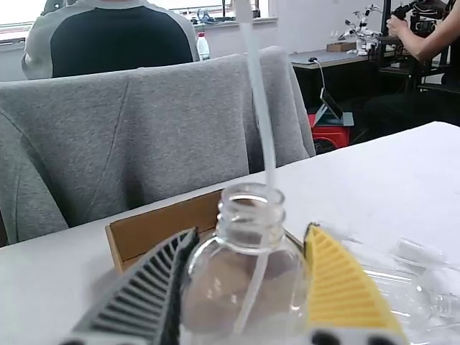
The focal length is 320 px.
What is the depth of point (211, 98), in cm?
50.0
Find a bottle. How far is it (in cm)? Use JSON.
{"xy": [221, 266], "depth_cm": 11.4}
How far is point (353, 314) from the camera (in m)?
0.090
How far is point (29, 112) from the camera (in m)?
0.437
